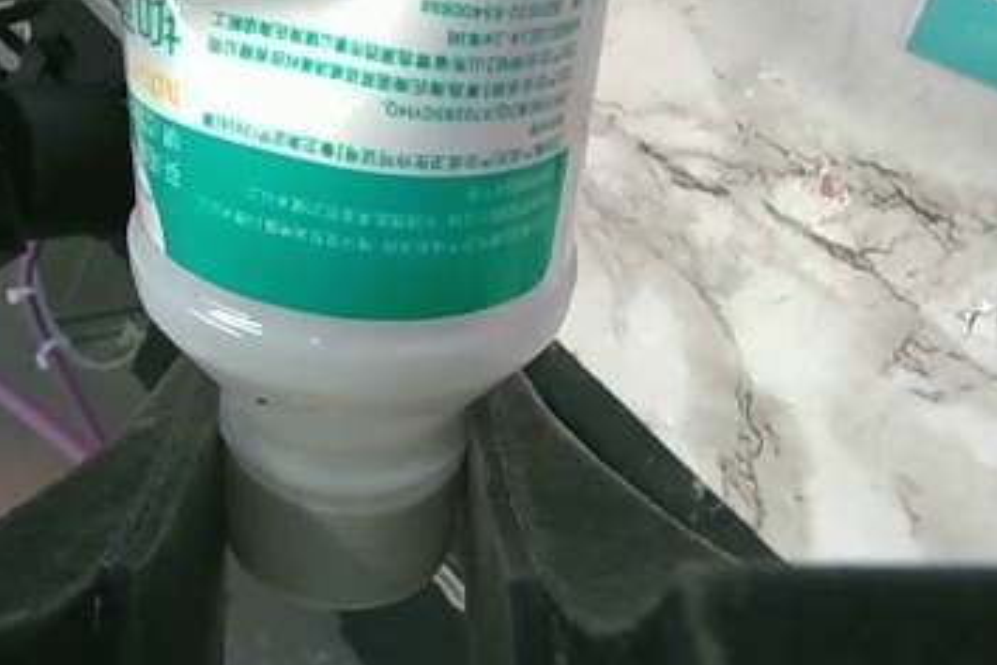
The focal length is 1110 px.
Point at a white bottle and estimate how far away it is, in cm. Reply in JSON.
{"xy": [370, 102], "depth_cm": 8.9}
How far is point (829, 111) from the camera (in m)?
0.287
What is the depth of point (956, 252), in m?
0.271
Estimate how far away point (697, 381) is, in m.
0.317
